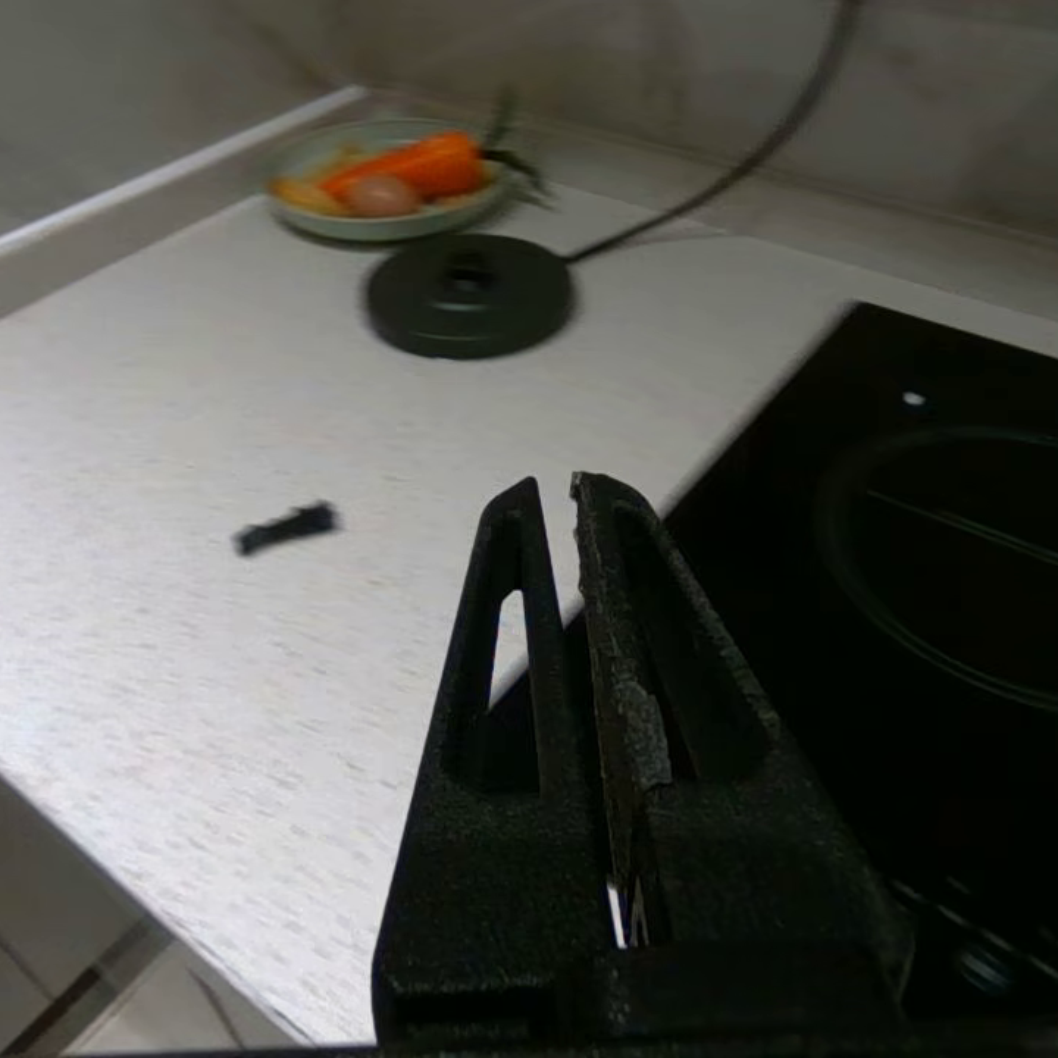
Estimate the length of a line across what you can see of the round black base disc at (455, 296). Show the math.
True size: about 13.7 cm
Edge pixels: (365, 296), (575, 296)
Size in pixels = 575 - 365 = 210 px
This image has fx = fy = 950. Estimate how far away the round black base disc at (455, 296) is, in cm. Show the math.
Distance from the camera = focal length * true size / size in pixels = 950 * 13.7 / 210 = 62.0 cm
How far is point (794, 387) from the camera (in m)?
0.55
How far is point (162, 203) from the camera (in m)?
0.71
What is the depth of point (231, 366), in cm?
58.8
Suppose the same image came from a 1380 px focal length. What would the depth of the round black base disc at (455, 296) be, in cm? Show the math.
Distance from the camera = focal length * true size / size in pixels = 1380 * 13.7 / 210 = 90.0 cm
